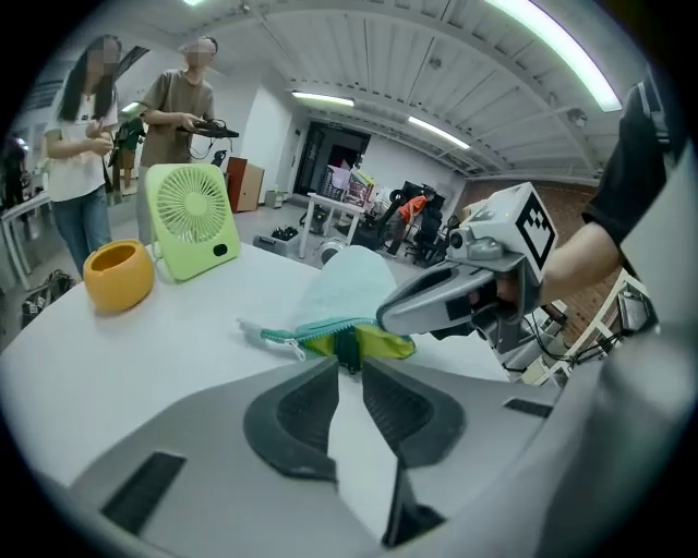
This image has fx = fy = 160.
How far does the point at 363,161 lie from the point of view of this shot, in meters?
3.906 m

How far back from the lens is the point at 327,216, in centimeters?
286.0 cm

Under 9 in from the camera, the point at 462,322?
yes

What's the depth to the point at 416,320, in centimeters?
13.0 cm

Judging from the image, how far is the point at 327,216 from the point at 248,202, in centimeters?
158.2 cm

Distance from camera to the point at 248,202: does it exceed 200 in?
no

